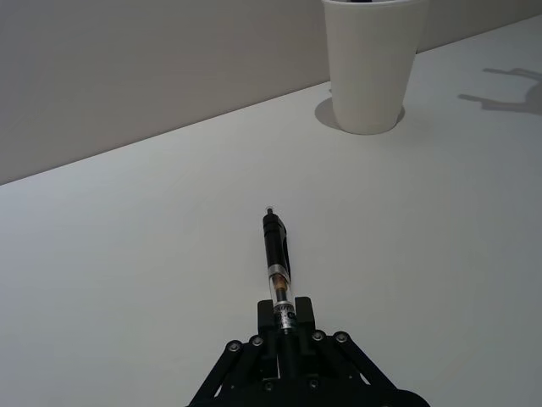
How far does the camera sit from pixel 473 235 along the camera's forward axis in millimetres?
214

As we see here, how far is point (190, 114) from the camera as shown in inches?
14.28

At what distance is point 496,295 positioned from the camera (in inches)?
7.14

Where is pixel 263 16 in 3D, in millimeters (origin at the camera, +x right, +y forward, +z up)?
(-9, 345, 189)

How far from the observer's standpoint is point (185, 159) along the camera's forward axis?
1.008 feet

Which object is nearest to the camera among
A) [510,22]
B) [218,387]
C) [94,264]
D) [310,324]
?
[218,387]

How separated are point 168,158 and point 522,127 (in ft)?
1.075

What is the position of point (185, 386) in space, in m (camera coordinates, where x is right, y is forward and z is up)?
(-0.043, 0.164, -0.093)

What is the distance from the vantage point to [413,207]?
0.239 m

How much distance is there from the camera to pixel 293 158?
298 millimetres

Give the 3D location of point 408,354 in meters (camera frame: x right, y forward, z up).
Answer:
(0.067, 0.162, -0.077)

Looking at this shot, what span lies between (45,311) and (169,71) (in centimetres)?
23.6

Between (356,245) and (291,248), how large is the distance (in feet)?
0.138

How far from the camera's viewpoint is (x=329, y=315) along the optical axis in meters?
0.183

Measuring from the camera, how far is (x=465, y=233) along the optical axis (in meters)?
0.216

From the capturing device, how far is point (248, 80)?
0.376m

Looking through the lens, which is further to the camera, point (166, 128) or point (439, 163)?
point (166, 128)

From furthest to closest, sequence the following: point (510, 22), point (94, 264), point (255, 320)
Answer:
1. point (510, 22)
2. point (94, 264)
3. point (255, 320)

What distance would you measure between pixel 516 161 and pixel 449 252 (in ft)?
0.409

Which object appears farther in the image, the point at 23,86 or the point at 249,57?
the point at 249,57

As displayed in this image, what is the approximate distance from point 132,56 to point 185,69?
0.051m

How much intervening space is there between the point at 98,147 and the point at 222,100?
5.44 inches

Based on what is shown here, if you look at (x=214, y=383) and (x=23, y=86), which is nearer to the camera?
(x=214, y=383)
